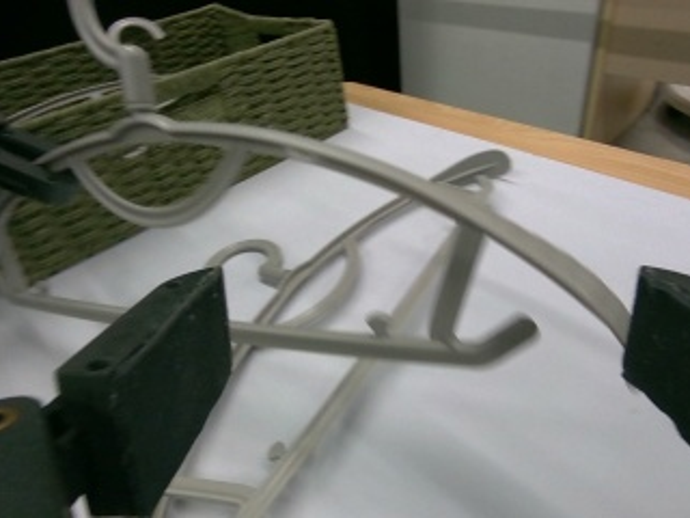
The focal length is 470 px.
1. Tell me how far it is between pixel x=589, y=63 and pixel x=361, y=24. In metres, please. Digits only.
0.706
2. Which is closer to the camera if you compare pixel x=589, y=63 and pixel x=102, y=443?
pixel x=102, y=443
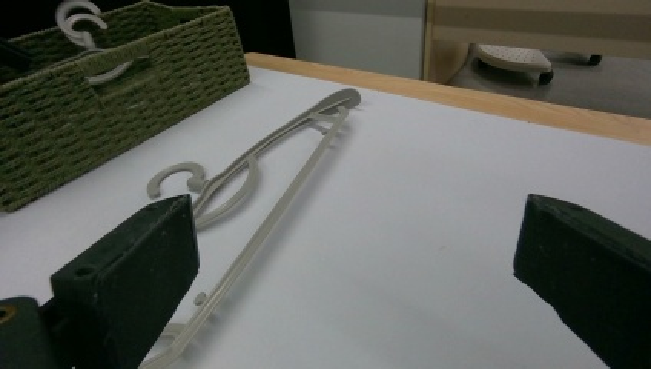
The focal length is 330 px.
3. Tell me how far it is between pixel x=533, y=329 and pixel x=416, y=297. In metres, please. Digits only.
0.074
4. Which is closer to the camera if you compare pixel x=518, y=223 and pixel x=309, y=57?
pixel x=518, y=223
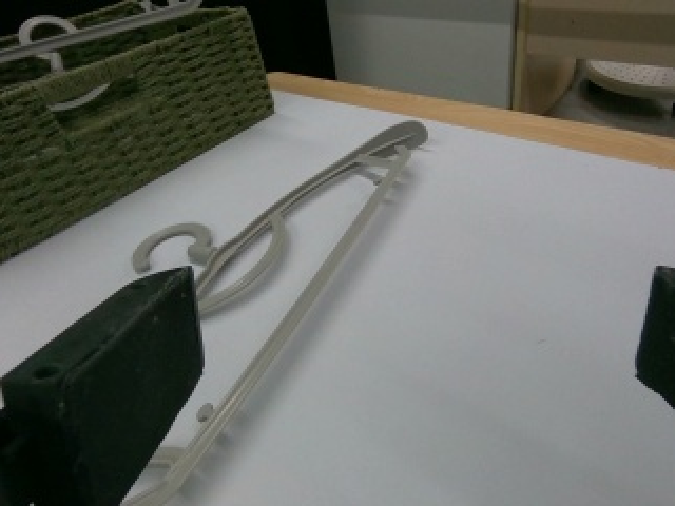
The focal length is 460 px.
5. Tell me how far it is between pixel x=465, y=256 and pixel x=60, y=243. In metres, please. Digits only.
0.356
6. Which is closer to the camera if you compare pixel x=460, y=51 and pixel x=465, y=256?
pixel x=465, y=256
